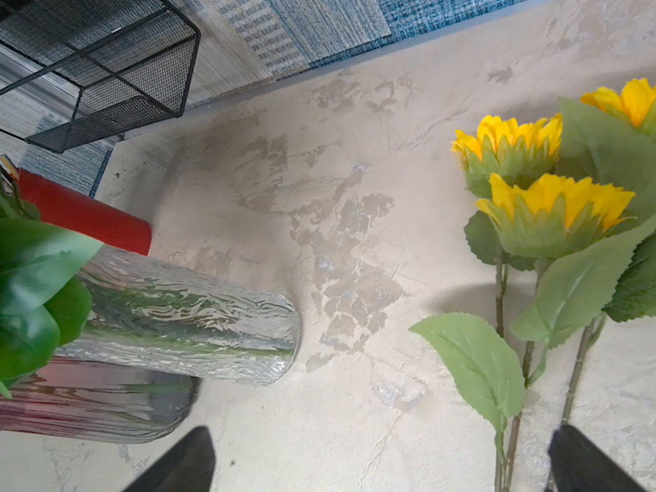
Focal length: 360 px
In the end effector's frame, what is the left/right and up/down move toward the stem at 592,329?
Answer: Right: 13.7 cm, down: 6.3 cm.
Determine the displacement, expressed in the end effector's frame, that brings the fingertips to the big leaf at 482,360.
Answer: Right: 6.5 cm, down: 8.2 cm, forward: 12.1 cm.
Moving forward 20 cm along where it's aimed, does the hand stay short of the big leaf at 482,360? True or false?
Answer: False.
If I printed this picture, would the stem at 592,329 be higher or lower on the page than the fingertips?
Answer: Higher.
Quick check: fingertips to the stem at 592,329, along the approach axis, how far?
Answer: About 12.8 cm.
